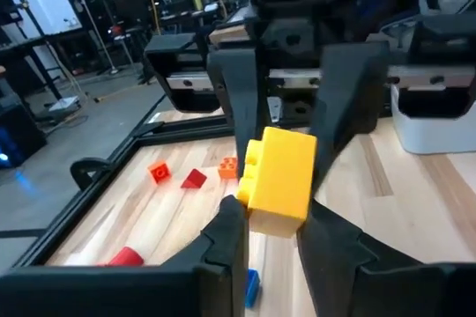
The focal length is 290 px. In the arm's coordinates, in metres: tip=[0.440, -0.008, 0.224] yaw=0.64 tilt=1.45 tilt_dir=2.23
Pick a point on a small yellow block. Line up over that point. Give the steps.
Small yellow block: at (275, 180)
Where the gripper would land: (270, 210)
Error right in the image ≈ 0.004 m
Error up in the image ≈ -0.007 m, after correcting for the viewing angle (in raw pixels, the point is above the landing spot)
Image right, in the arm's axes = (cos(yaw), sin(yaw)) = (cos(0.64), sin(0.64)) = (0.802, 0.597)
Image up, in the arm's axes = (-sin(yaw), cos(yaw)) = (-0.597, 0.802)
Move = error right × image right + error up × image up = 0.004 × (0.802, 0.597) + (-0.007) × (-0.597, 0.802) = (0.007, -0.003) m
Goal = tip + move = (0.440, -0.008) + (0.007, -0.003) = (0.447, -0.011) m
Length of the move = √(0.007² + (-0.003)²) = 0.008 m
Lined up already (within 0.02 m)? 0.008 < 0.02, so yes
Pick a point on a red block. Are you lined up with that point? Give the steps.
Red block: at (195, 180)
Where the gripper would land: (270, 210)
Error right in the image ≈ -0.130 m
Error up in the image ≈ 0.334 m
Image right, in the arm's axes = (cos(yaw), sin(yaw)) = (cos(0.64), sin(0.64)) = (0.802, 0.597)
Image up, in the arm's axes = (-sin(yaw), cos(yaw)) = (-0.597, 0.802)
Move = error right × image right + error up × image up = -0.130 × (0.802, 0.597) + 0.334 × (-0.597, 0.802) = (-0.304, 0.190) m
Goal = tip + move = (0.440, -0.008) + (-0.304, 0.190) = (0.136, 0.182) m
Length of the move = √((-0.304)² + 0.190²) = 0.358 m
Lined up (within 0.02 m)? 0.358 ≥ 0.02, so no
